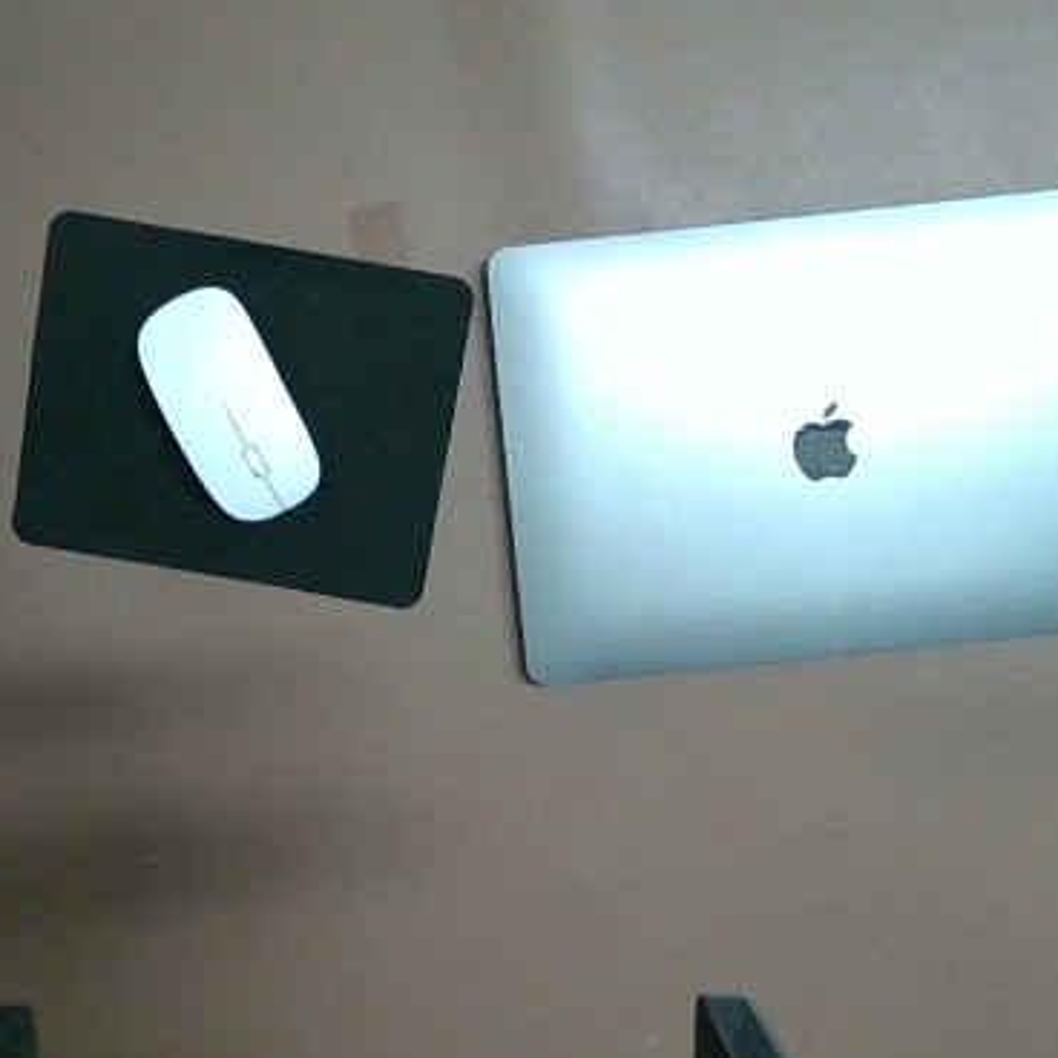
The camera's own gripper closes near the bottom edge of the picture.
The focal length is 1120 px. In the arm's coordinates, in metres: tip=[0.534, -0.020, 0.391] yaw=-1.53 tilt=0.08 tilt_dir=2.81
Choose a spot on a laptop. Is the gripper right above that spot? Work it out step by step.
Laptop: at (826, 435)
Spot straight below the gripper: (444, 605)
Error right in the image ≈ 0.183 m
Error up in the image ≈ 0.080 m
Image right, in the arm's axes = (cos(yaw), sin(yaw)) = (cos(-1.53), sin(-1.53)) = (0.041, -0.999)
Image up, in the arm's axes = (-sin(yaw), cos(yaw)) = (0.999, 0.041)
Move = error right · image right + error up · image up = 0.183 · (0.041, -0.999) + 0.080 · (0.999, 0.041) = (0.087, -0.180) m
Target = tip + move = (0.534, -0.020) + (0.087, -0.180) = (0.621, -0.200) m
Length of the move = √(0.087² + (-0.180)²) = 0.200 m
Lined up (within 0.02 m)? 0.200 ≥ 0.02, so no
